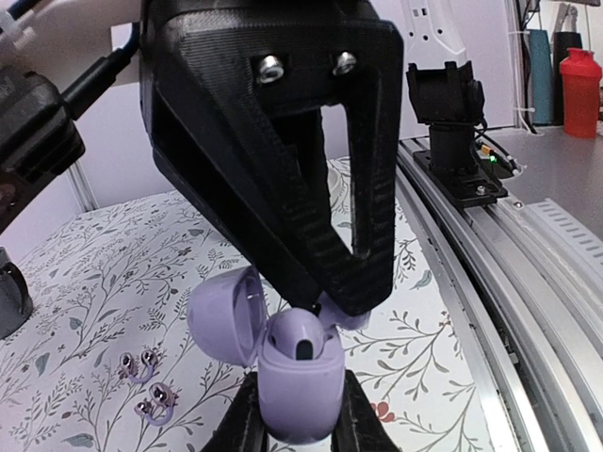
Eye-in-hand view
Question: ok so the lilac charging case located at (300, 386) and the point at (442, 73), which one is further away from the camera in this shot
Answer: That's the point at (442, 73).

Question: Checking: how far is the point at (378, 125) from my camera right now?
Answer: Roughly 3.1 in from the viewpoint.

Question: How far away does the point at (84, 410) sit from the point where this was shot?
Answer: 6.7 in from the camera.

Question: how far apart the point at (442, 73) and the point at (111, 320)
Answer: Close to 16.9 in.

